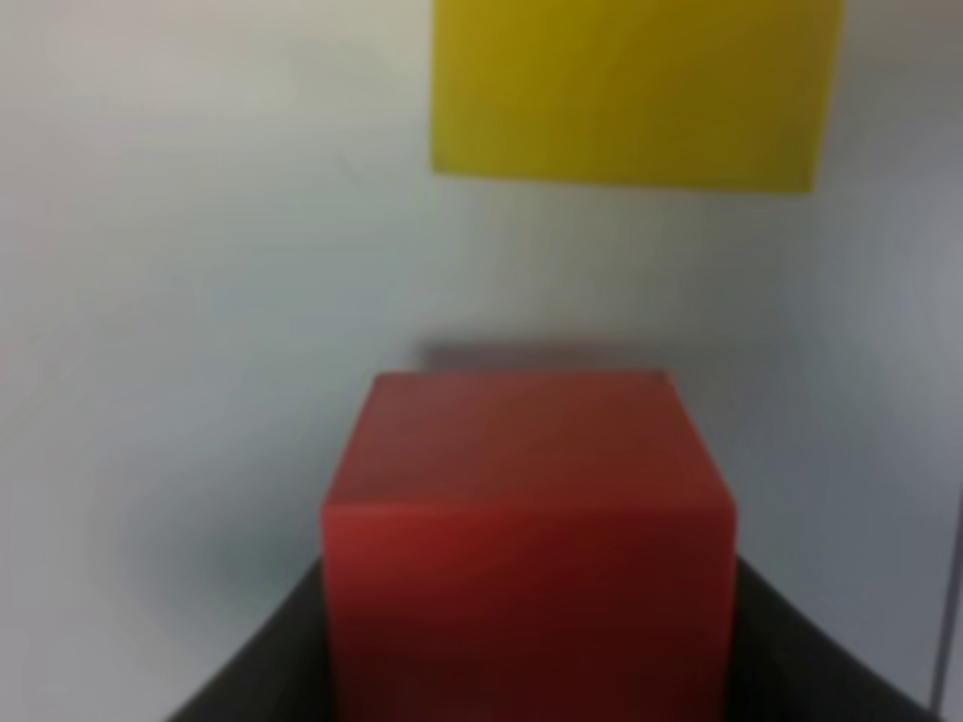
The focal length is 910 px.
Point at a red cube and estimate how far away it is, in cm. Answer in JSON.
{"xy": [528, 528], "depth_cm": 9.7}
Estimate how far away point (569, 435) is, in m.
0.110
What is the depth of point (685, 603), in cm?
9.9
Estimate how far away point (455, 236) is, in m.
0.131
